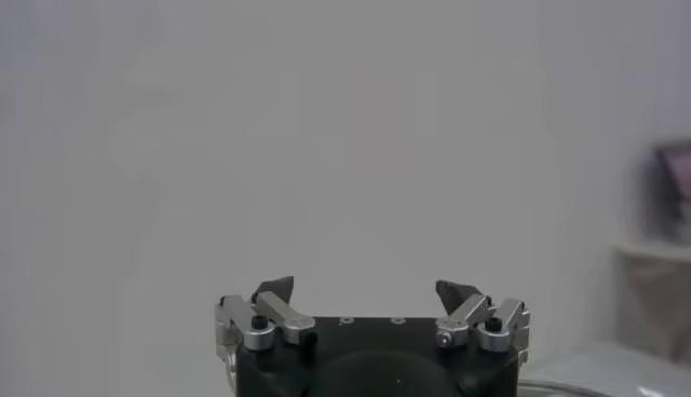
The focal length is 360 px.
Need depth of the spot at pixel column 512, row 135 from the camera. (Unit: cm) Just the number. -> 70
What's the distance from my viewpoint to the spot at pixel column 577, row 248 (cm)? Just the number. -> 78
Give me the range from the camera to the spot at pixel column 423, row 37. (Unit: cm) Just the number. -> 63
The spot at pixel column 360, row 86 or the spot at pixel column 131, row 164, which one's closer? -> spot at pixel column 131, row 164
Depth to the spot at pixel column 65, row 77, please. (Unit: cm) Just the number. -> 44
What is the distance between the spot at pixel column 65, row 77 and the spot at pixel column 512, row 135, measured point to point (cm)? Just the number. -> 73
